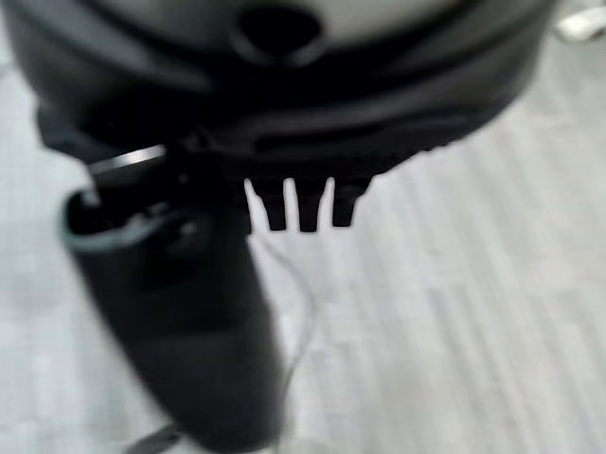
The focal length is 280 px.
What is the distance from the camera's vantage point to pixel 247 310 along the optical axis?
0.251 feet

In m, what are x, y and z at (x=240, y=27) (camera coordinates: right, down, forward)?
(-0.008, -0.028, 0.039)

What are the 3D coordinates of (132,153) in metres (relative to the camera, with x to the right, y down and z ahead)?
(-0.027, -0.013, 0.046)

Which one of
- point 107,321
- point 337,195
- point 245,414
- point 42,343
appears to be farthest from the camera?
point 42,343

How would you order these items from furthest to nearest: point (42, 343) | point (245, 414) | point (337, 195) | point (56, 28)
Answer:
point (42, 343), point (337, 195), point (245, 414), point (56, 28)

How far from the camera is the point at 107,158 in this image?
0.046 metres

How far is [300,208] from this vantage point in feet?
0.527

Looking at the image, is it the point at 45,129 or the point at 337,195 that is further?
the point at 337,195

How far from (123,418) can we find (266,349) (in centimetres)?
64.0

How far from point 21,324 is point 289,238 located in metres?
0.578

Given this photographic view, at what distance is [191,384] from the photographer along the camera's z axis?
0.080 metres

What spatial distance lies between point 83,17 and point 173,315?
52mm

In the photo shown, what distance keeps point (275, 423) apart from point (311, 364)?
1.734 ft

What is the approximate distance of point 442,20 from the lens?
0.043 metres

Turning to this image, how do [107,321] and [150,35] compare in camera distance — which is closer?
[150,35]

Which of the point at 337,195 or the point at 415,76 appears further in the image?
the point at 337,195

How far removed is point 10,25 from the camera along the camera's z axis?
0.040 m

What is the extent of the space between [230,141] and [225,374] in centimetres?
6.6

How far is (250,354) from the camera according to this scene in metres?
0.086

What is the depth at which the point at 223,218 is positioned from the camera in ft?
0.196

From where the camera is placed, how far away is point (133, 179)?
48 millimetres

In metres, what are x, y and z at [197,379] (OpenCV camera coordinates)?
(-0.029, 0.040, 0.080)

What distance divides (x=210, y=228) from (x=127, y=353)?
0.040 m
